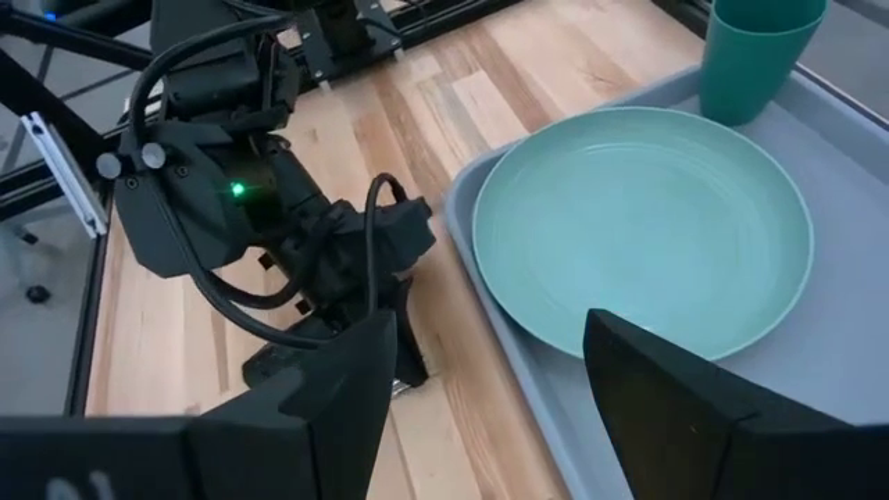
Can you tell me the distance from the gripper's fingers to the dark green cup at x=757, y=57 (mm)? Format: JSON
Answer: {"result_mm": 389}
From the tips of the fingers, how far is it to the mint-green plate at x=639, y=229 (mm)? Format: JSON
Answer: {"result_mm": 323}
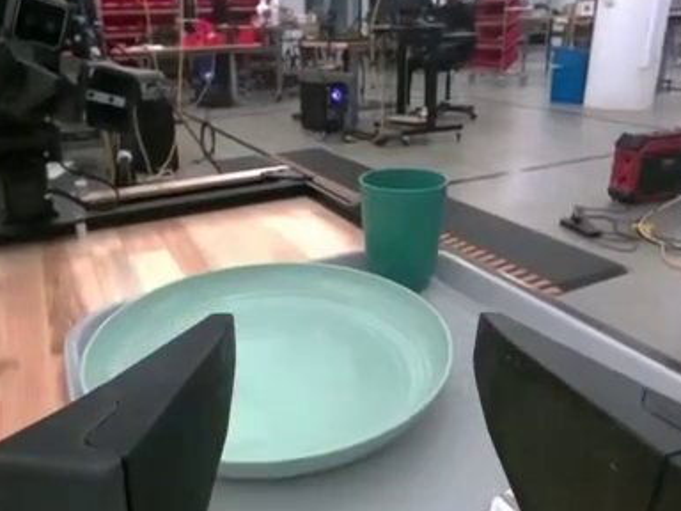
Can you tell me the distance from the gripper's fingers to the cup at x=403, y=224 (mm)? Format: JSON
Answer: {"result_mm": 401}
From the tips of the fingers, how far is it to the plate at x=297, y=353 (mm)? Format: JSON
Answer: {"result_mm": 342}
